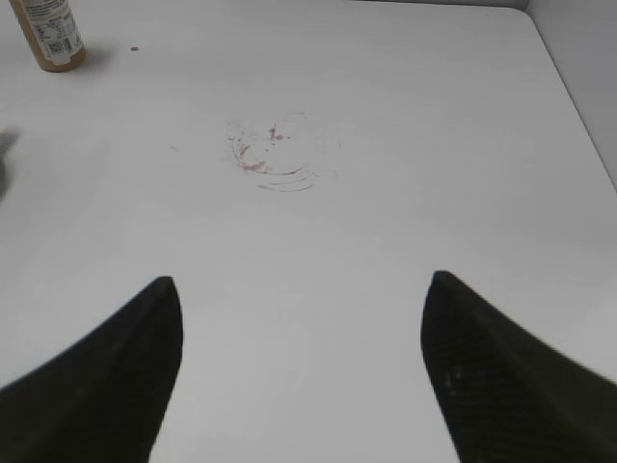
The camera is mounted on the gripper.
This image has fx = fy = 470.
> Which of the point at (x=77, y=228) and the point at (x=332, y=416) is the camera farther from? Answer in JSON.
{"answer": "point at (x=77, y=228)"}
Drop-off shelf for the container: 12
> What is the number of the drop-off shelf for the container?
The drop-off shelf for the container is number 12.
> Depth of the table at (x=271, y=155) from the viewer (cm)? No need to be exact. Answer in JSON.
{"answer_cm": 44}
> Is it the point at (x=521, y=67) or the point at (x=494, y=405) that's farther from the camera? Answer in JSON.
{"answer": "point at (x=521, y=67)"}
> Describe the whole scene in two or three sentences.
A mostly bare white tabletop fills the view, with a reddish-brown smear near its middle. A brown container with a label stands at the top left, and part of a dark object shows at the left edge. Two dark, blurry gripper fingers reach in from the bottom corners.
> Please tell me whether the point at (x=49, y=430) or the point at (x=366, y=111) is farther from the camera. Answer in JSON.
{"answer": "point at (x=366, y=111)"}
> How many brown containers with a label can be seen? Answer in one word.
One
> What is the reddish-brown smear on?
The smear is on the white tabletop.
